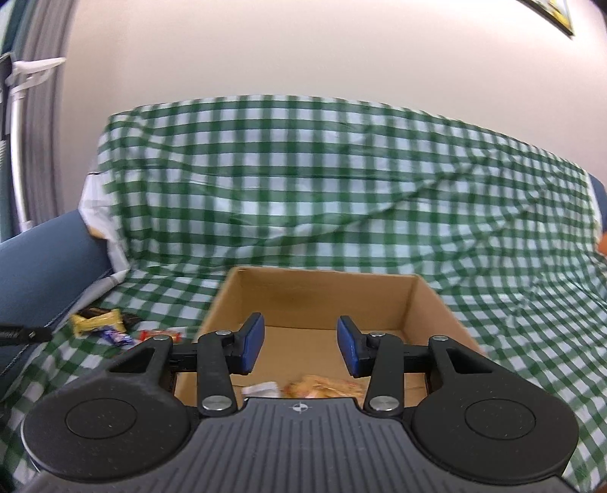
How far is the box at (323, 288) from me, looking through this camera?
Around 16.4 inches.

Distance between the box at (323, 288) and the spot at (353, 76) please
Roughly 25.3 inches in a straight line.

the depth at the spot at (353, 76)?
Approximately 27.5 inches.

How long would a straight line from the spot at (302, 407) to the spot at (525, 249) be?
Estimated: 35.8 inches.

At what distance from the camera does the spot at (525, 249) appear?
The spot at (525, 249) sits about 26.0 inches away.

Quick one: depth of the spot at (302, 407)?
Looks like 2.2 inches.

